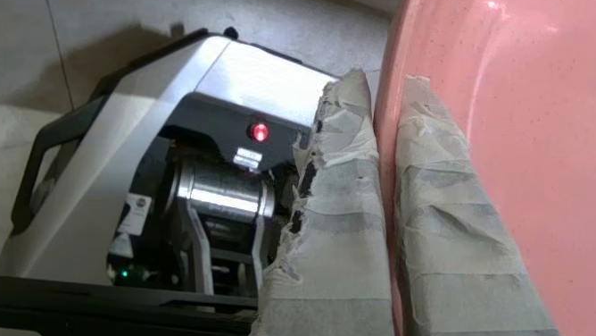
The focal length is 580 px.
Pixel <527, 35> appears at a camera distance of 15.8cm.
Pixel <500, 71> appears at a camera distance of 15.7cm.
Pixel <475, 117> appears at a camera distance of 15.7cm.
Pixel <34, 125> appears at a camera distance of 102.1cm.
Pixel <448, 53> appears at a camera distance of 14.8cm.
Pixel <585, 125> appears at a camera distance of 16.6cm.
